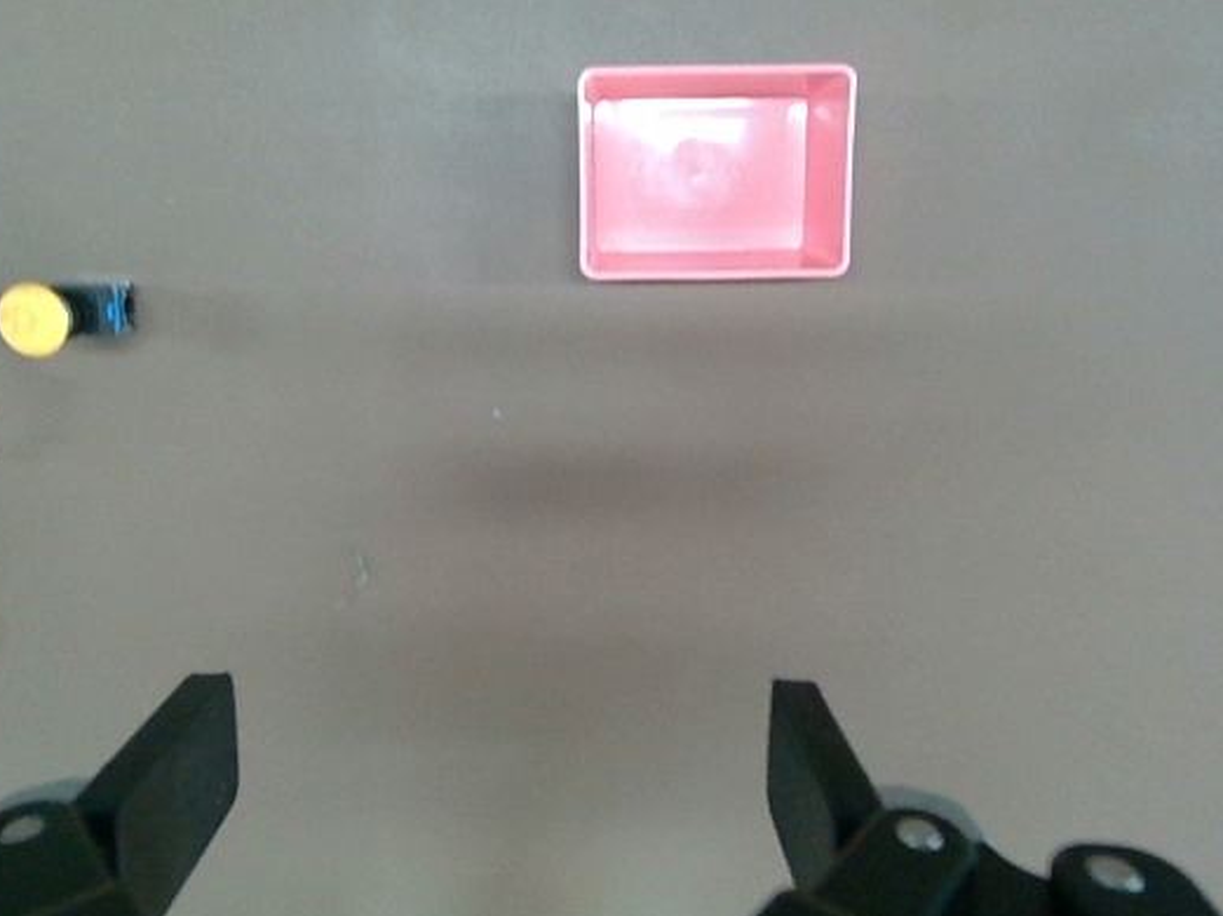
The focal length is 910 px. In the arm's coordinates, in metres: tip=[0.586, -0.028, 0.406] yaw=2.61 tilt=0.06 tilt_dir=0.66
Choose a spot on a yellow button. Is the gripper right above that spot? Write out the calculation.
Yellow button: at (36, 320)
Where the gripper would land: (561, 358)
Gap right in the image: about -0.281 m
Gap up in the image: about 0.036 m
Image right, in the arm's axes = (cos(yaw), sin(yaw)) = (cos(2.61), sin(2.61)) = (-0.862, 0.507)
Image up, in the arm's axes = (-sin(yaw), cos(yaw)) = (-0.507, -0.862)
Move = gap right * image right + gap up * image up = -0.281 * (-0.862, 0.507) + 0.036 * (-0.507, -0.862) = (0.224, -0.173) m
Target = tip + move = (0.586, -0.028) + (0.224, -0.173) = (0.810, -0.201) m
Distance to move = sqrt(0.224^2 + (-0.173)^2) = 0.283 m
Lined up (within 0.02 m)? 0.283 >= 0.02, so no
